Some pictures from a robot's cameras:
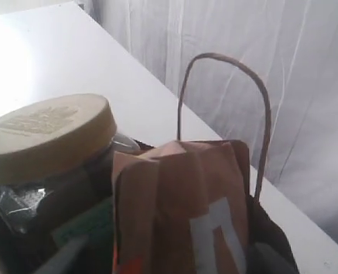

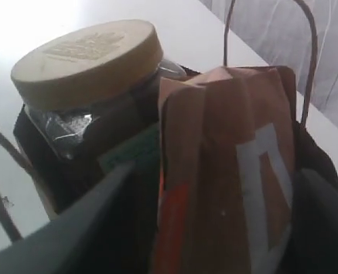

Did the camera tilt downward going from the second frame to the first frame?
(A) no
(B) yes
A

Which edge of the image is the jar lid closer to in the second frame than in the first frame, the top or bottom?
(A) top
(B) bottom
A

